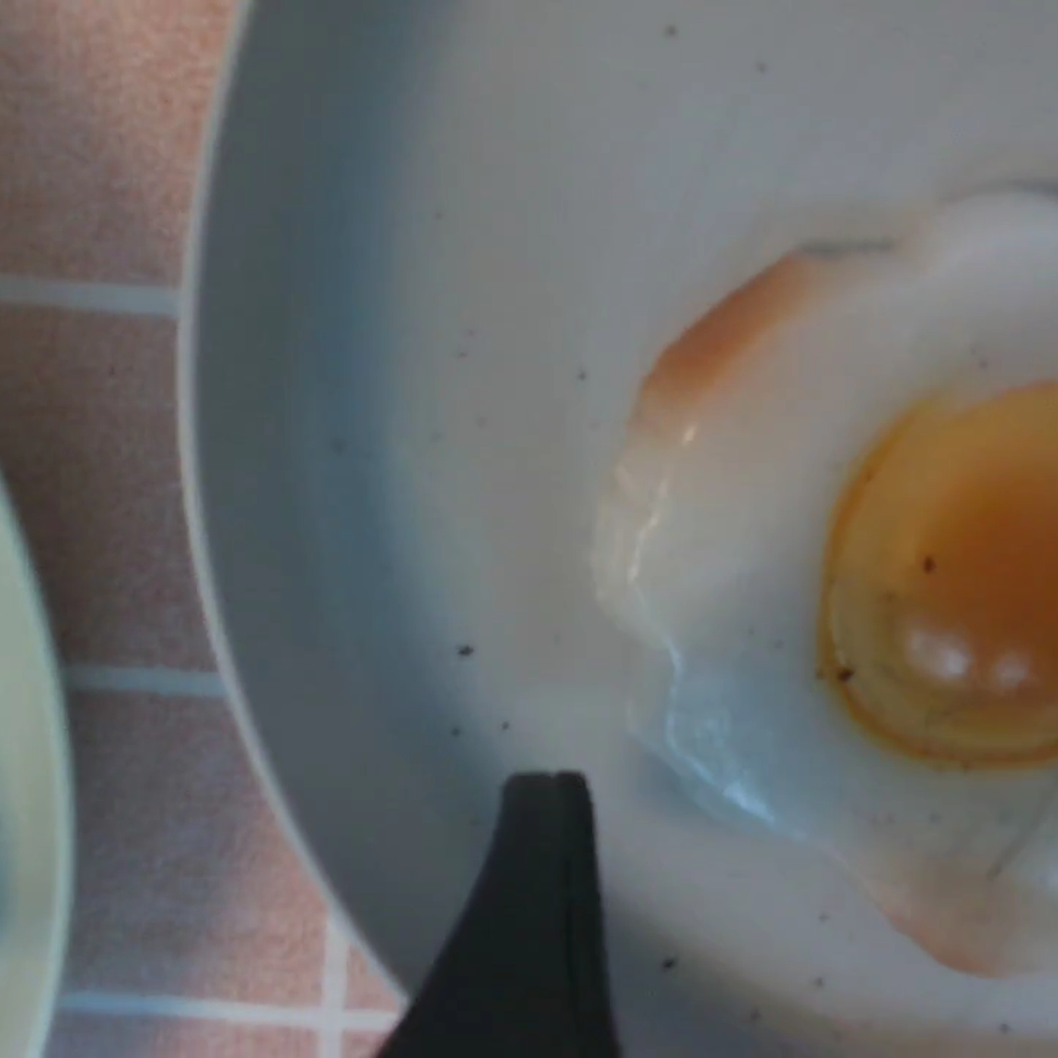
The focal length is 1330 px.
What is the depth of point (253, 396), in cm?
13.1
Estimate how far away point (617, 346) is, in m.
0.132
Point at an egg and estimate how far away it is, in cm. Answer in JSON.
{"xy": [969, 512], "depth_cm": 13.0}
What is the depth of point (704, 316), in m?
0.132
